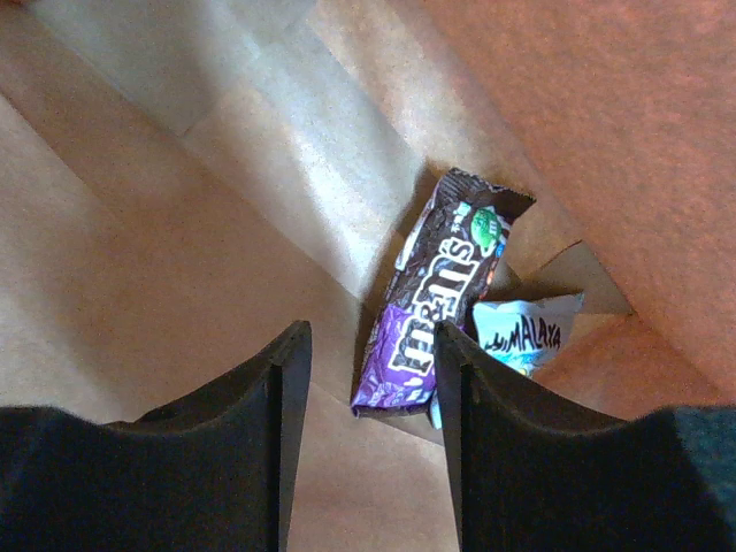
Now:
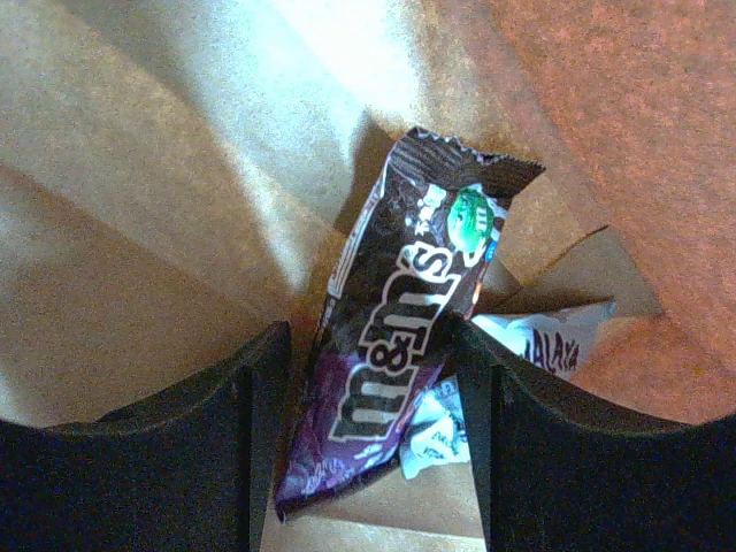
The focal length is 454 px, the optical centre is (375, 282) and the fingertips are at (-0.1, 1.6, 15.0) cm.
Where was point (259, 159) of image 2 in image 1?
[355, 184]
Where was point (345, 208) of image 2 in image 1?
[407, 216]
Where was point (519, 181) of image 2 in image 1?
[518, 206]
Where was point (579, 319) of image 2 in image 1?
[556, 307]
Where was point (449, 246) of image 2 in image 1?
[472, 241]
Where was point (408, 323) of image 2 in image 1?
[444, 292]
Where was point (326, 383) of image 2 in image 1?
[389, 327]
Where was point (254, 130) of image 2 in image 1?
[353, 168]
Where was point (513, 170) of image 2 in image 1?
[513, 198]
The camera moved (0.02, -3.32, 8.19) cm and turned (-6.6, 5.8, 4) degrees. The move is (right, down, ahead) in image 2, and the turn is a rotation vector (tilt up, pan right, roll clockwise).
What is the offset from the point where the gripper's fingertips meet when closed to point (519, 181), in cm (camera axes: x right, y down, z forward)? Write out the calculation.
Match in image 1: (518, 206)
Lens distortion: small
With the camera's turn undone = (518, 206) rotated by (6.6, -5.8, -4) degrees = (465, 145)
Parallax in x = 465 − 519 = -54 px
Pixels from centre = 465 − 375 = 90 px
Depth = (focal length × move right − pixels from centre × move ahead) / parallax = (454 × 0.02 − 90 × 8.19) / (-54) = (9.08 − 737.1) / (-54) = -728.02 / (-54) = 13.5 cm
Right of the camera = (x − centre x) × depth / focal length = (519 − 375) × 13.5 / 454 = 4.3 cm
Down from the camera = (y − centre y) × depth / focal length = (181 − 282) × 13.5 / 454 = -3.0 cm
From the fingertips = (right, down, depth) − fingertips = (4.3, -3.0, 13.5) − (-0.1, 1.6, 15.0) = (4.4, -4.6, -1.5) cm
Between the fingers? no
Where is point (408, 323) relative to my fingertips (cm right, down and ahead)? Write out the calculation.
Match in image 1: (444, 292)
Lens distortion: small
With the camera's turn undone = (444, 292) rotated by (6.6, -5.8, -4) degrees = (396, 237)
Parallax in y = 237 − 323 = -86 px
Pixels from centre = 237 − 282 = -45 px
Depth = (focal length × move down − pixels from centre × move ahead) / parallax = (454 × (-3.32) − (-45) × 8.19) / (-86) = (-1507.28 − (-368.55)) / (-86) = -1138.73 / (-86) = 13.2 cm
Right of the camera = (x − centre x) × depth / focal length = (408 − 375) × 13.2 / 454 = 1.0 cm
Down from the camera = (y − centre y) × depth / focal length = (323 − 282) × 13.2 / 454 = 1.2 cm
From the fingertips = (right, down, depth) − fingertips = (1.0, 1.2, 13.2) − (-0.1, 1.6, 15.0) = (1.1, -0.4, -1.8) cm
Between the fingers? maybe
